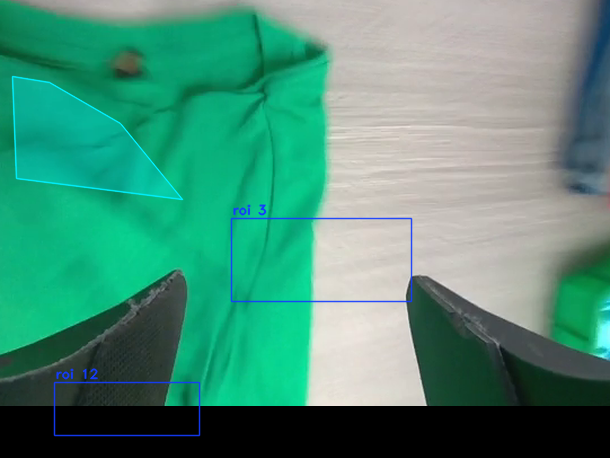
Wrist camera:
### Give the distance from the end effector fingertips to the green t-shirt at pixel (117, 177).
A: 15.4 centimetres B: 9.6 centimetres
A

